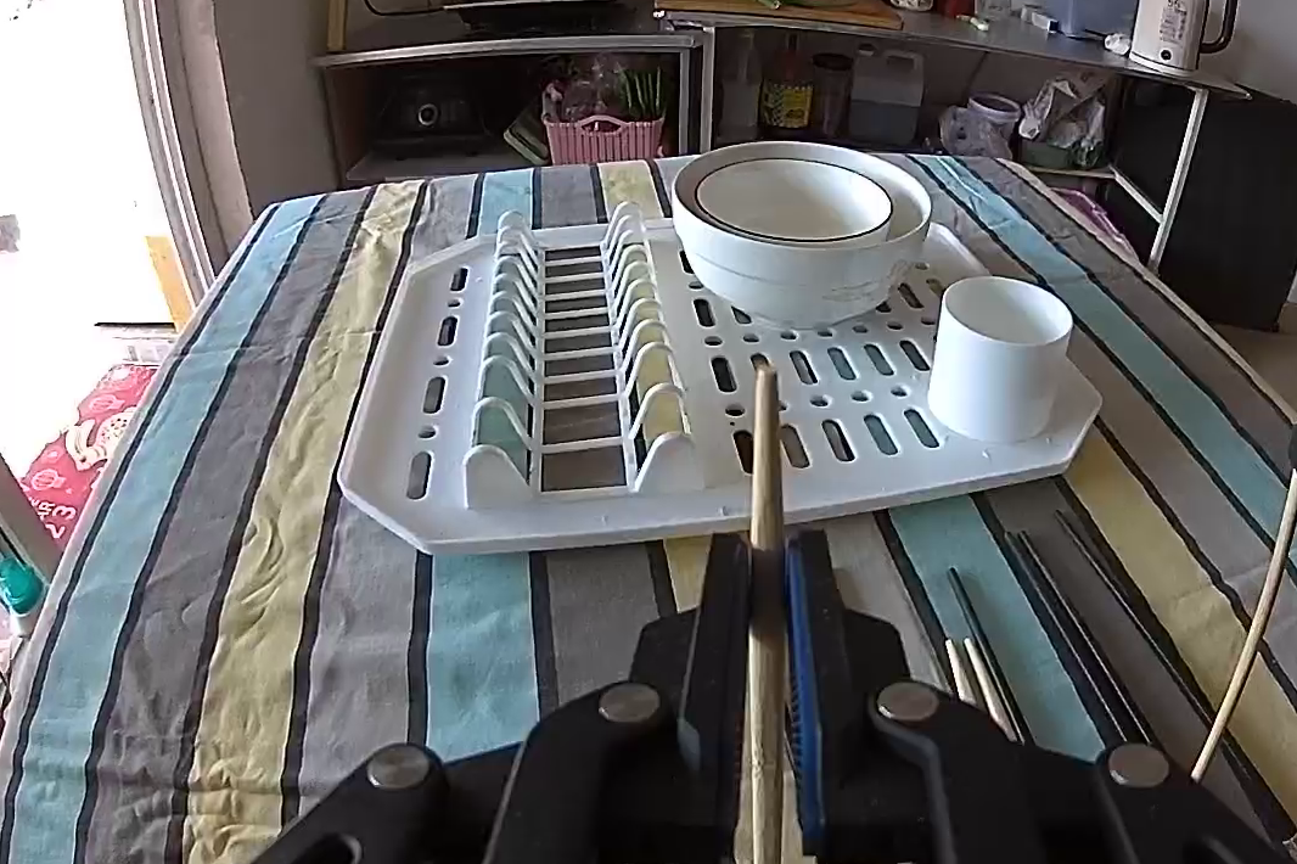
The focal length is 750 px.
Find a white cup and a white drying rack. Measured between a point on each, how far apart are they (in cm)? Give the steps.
White cup: pixel (1000, 359), depth ~ 34.1 cm
White drying rack: pixel (483, 499), depth ~ 30.8 cm
Gap across the image ~ 24.2 cm
Depth gap = 34.1 - 30.8 = 3.3 cm
Total distance = sqrt(gap across the image**2 + depth gap**2) = sqrt(24.2**2 + 3.3**2) = 24.4 cm
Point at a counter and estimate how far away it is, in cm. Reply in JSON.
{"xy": [897, 24], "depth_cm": 121.1}
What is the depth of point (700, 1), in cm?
119.3
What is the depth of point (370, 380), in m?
0.369
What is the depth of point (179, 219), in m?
0.966
